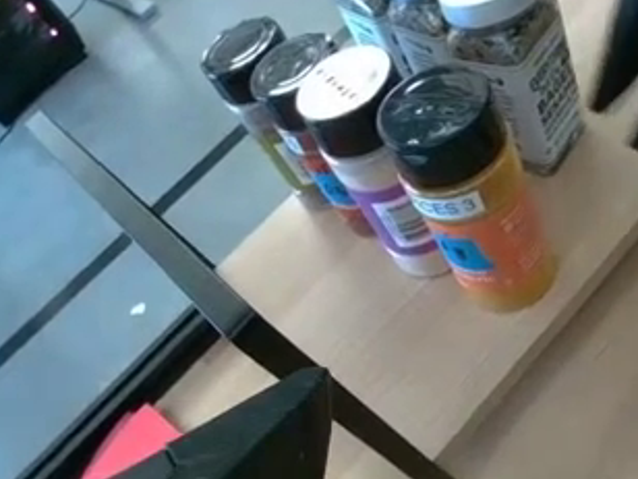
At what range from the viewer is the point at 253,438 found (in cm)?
7.9

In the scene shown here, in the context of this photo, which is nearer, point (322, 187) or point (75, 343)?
point (322, 187)

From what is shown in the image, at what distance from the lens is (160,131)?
7.607 ft

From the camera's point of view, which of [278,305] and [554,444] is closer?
[554,444]

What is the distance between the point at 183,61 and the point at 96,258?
0.87 meters

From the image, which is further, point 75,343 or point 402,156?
point 75,343

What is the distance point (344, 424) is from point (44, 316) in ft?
6.29

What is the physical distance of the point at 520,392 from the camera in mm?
322

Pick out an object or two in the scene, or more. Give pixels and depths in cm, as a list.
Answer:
- white-lidded jars [491, 17]: 28.2 cm
- light-wood shelf [599, 258]: 29.7 cm

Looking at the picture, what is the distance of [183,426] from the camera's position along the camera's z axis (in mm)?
418

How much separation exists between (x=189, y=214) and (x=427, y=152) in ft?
5.81

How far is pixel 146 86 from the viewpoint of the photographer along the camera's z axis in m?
2.56

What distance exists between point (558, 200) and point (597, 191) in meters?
0.02

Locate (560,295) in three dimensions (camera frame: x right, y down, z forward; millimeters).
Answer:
(111, 25, 296)

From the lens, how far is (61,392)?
1756 mm

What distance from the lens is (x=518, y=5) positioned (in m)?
0.28

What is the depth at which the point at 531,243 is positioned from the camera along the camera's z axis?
27.5cm

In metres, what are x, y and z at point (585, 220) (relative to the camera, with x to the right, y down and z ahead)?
(0.130, -0.010, 0.312)
